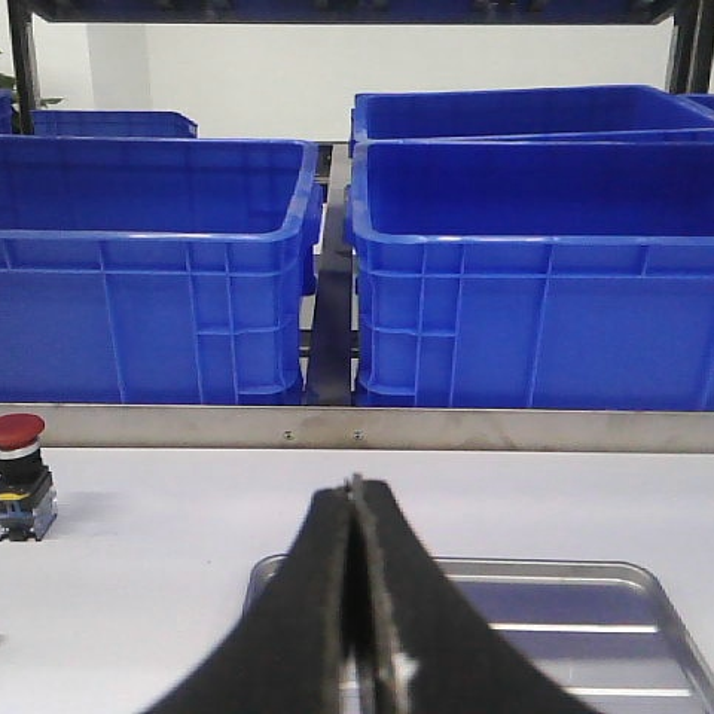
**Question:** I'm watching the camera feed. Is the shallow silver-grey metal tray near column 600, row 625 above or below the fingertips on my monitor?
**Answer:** below

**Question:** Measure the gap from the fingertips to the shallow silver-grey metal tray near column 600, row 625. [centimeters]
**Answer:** 33.4 centimeters

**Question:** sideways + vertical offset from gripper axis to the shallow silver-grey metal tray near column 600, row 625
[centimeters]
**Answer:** right: 13.5 centimeters; down: 21.1 centimeters

